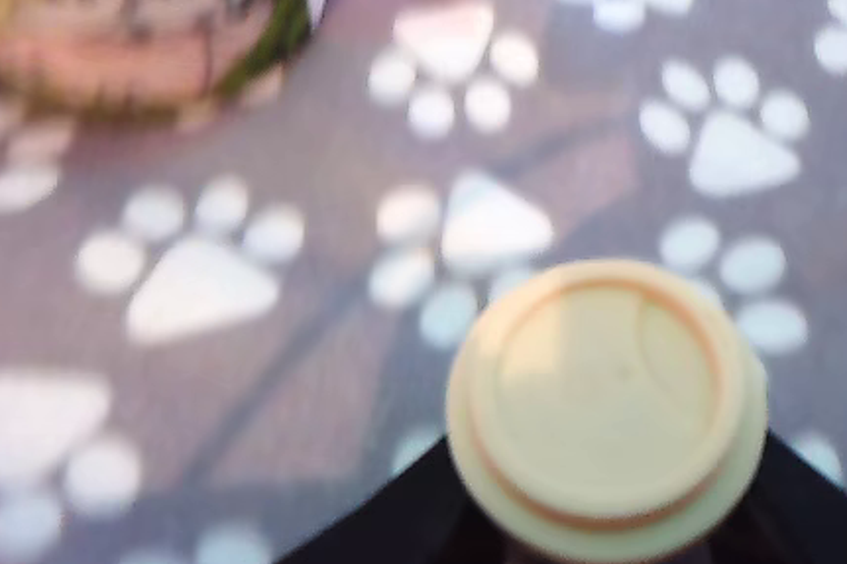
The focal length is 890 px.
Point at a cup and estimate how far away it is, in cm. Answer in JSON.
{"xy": [610, 394], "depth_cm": 10.0}
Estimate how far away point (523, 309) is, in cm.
10.4
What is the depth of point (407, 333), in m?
0.143
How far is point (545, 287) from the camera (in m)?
0.106
